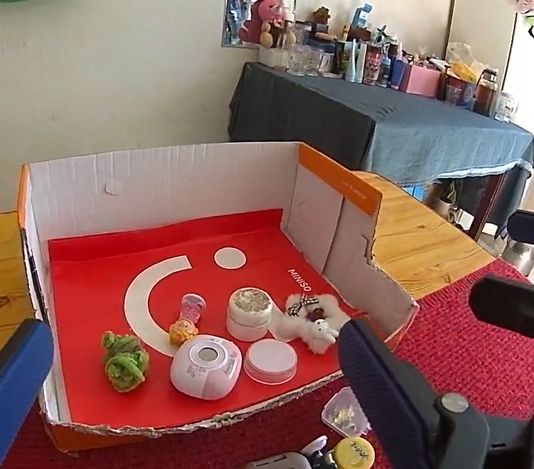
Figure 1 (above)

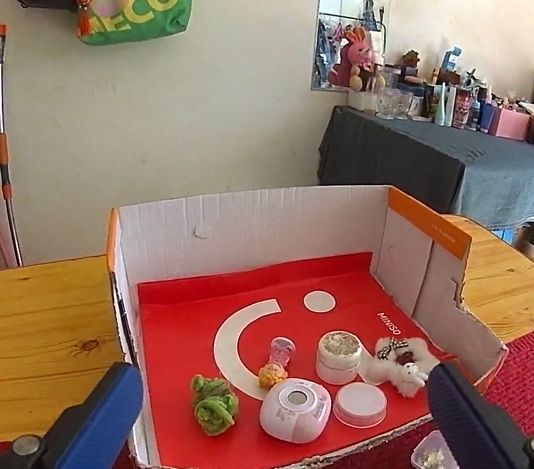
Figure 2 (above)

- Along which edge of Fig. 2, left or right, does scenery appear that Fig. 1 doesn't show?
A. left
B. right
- A
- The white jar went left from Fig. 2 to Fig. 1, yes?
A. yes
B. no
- A
